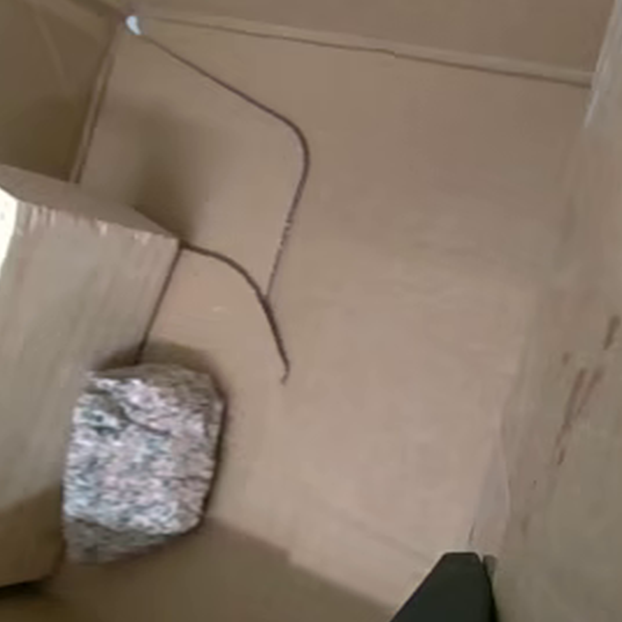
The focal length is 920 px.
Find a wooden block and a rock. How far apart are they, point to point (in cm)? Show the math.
Wooden block: pixel (31, 286), depth ≈ 24.0 cm
Rock: pixel (145, 442), depth ≈ 25.7 cm
Gap in the image plane ≈ 4.8 cm
Depth gap = 25.7 − 24.0 = 1.7 cm
Total distance = √(gap in the image plane² + depth gap²) = √(4.8² + 1.7²) = 5.1 cm
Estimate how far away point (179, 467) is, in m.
0.260
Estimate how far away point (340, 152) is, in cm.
25.9
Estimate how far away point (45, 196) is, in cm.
24.7
